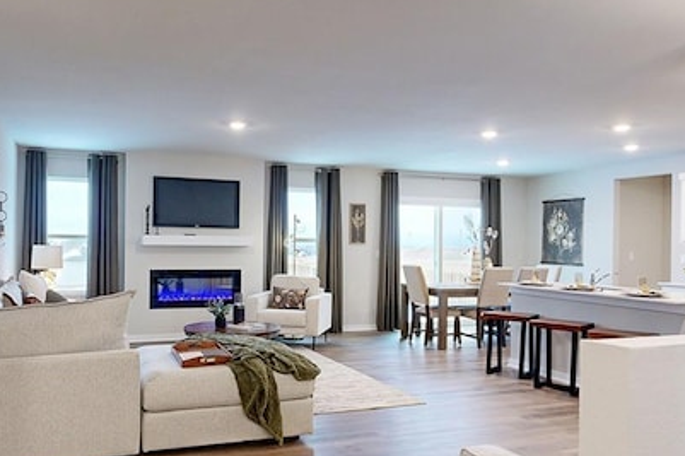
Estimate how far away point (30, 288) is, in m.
5.383
